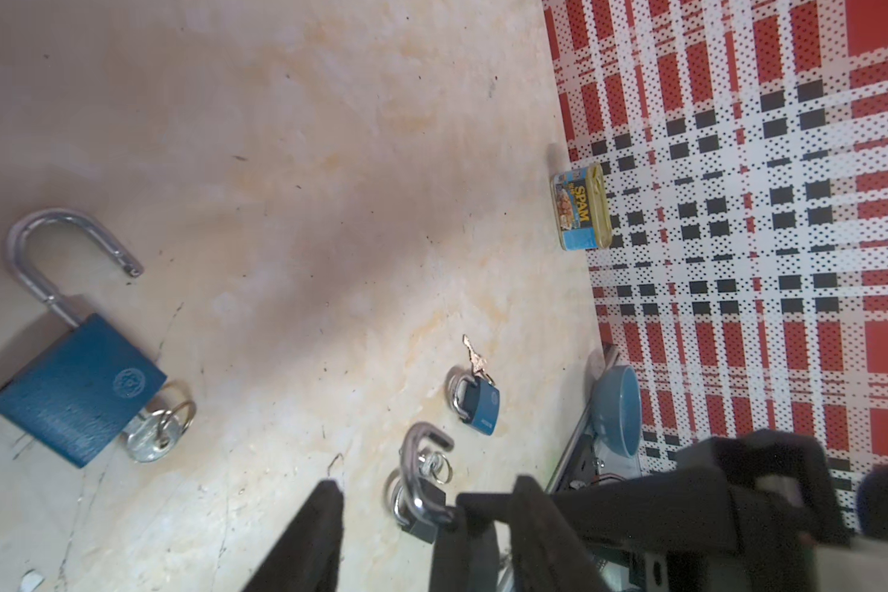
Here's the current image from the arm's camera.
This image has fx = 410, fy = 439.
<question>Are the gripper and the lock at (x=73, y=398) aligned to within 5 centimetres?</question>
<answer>no</answer>
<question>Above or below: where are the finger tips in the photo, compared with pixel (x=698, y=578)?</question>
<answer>above</answer>
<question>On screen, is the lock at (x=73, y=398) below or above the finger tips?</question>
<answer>above</answer>
